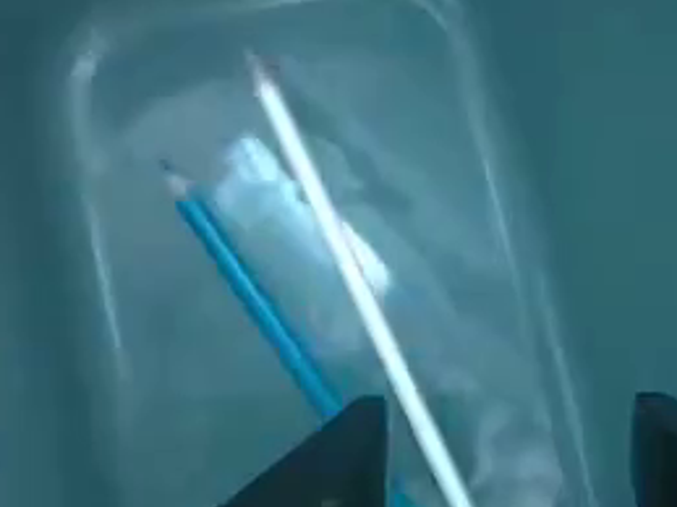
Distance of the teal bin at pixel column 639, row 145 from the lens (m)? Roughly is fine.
0.21 metres

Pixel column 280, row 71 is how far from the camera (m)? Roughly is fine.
0.29 metres

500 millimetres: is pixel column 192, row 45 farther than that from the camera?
no

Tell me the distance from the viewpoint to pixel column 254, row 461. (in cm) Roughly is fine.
27 centimetres

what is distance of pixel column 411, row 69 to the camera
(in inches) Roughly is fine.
11 inches

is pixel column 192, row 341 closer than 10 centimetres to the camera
no

